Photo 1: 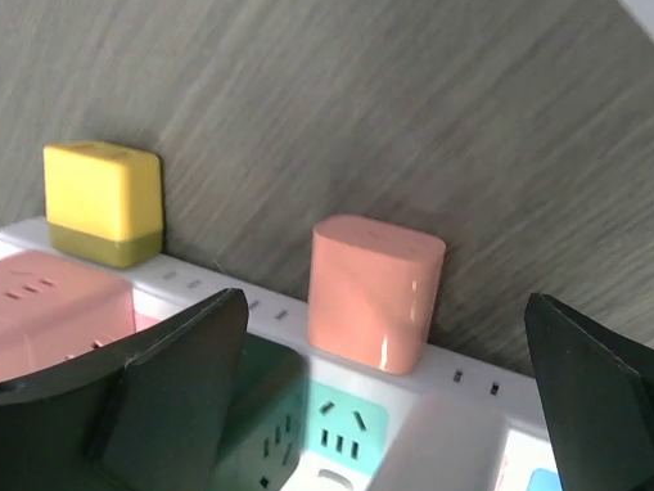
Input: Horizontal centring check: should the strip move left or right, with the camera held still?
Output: left
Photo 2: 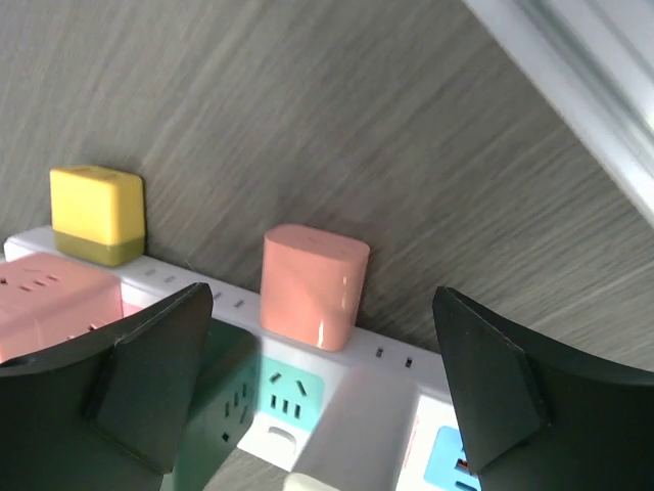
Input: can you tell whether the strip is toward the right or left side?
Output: right
